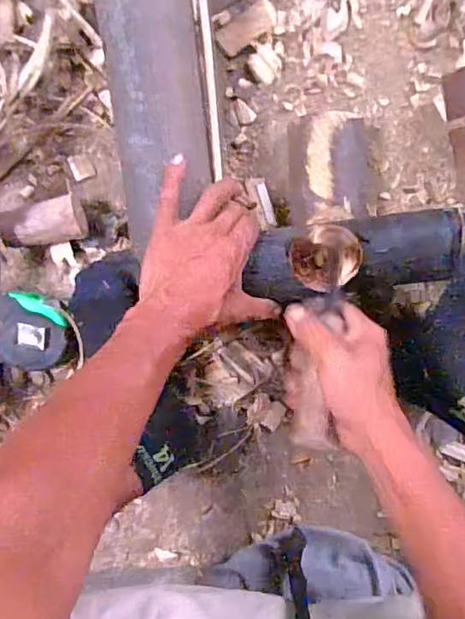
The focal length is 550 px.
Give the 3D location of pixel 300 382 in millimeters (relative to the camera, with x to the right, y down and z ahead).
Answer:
(59, 65, 455)

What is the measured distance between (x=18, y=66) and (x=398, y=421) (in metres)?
0.50

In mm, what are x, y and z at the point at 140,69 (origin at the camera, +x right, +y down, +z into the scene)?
(-76, -200, 502)

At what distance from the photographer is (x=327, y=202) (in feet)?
1.82

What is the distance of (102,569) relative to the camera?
604 mm

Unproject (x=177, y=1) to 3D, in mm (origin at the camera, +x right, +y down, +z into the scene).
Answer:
(-46, -269, 530)

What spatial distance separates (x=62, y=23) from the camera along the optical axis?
1.875 feet

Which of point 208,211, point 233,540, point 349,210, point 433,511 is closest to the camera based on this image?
point 433,511

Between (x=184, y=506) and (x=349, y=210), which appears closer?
(x=349, y=210)

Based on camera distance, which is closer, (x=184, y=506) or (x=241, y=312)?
(x=241, y=312)

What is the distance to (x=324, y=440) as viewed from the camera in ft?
1.46

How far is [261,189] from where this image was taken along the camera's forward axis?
0.61 m

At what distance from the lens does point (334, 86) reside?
608 millimetres

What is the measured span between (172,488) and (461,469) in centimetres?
34.9

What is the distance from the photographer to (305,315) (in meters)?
0.47

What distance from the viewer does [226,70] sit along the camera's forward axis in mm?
602

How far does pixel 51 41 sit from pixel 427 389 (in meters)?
0.49

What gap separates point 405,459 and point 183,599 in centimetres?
20.4

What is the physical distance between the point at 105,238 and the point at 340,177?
0.832 ft

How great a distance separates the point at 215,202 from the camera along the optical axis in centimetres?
51.1

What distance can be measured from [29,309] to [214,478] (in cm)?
27.4

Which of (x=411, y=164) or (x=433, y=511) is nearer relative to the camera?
(x=433, y=511)

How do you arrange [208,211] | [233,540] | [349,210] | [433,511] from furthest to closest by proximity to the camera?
[233,540] → [349,210] → [208,211] → [433,511]
